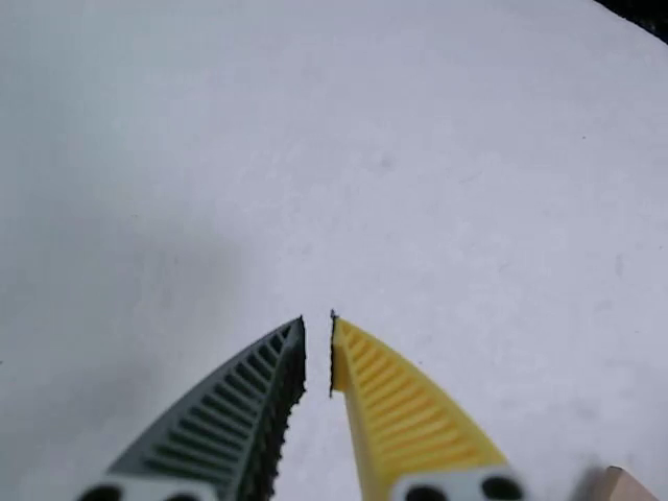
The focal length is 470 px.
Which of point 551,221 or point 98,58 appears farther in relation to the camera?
point 551,221

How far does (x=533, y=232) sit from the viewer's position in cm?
21.6

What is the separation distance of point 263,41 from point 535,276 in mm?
161

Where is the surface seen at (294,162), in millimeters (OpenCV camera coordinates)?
(-17, -38, 199)

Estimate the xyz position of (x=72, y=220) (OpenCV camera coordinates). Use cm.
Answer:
(-9.5, -1.1, 17.1)

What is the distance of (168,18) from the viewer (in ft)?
0.680

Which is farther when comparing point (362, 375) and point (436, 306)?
point (436, 306)

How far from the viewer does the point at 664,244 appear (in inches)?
9.10

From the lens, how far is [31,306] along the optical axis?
0.525ft

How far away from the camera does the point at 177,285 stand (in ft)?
0.567

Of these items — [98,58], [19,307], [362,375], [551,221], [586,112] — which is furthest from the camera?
[586,112]

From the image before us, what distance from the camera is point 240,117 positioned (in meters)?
0.200

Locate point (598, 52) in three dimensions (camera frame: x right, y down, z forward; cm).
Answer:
(14.7, -11.0, 26.2)

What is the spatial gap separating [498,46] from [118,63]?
184 millimetres

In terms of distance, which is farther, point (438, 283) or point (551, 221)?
point (551, 221)

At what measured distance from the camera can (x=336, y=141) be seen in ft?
0.679

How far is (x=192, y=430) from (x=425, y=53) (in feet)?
0.685

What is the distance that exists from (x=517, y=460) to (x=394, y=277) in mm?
84

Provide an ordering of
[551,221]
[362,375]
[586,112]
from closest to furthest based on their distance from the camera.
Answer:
1. [362,375]
2. [551,221]
3. [586,112]

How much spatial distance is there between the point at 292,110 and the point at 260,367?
13.3 centimetres

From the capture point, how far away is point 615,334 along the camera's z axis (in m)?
0.209

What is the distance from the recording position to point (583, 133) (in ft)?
0.792

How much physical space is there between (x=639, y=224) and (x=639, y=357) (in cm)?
6.6
